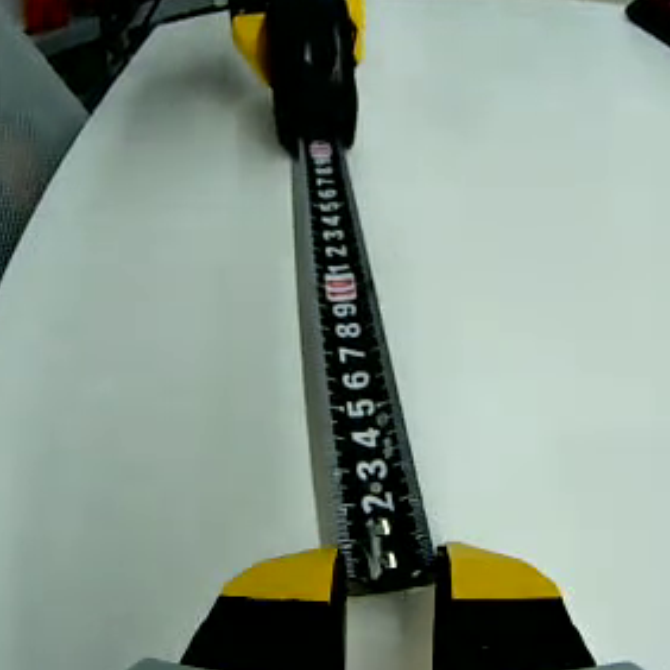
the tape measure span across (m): 0.028
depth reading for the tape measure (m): 0.138
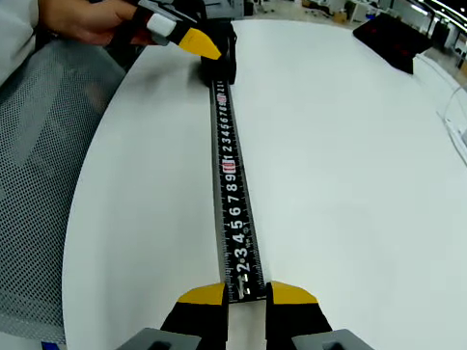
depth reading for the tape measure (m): 0.114
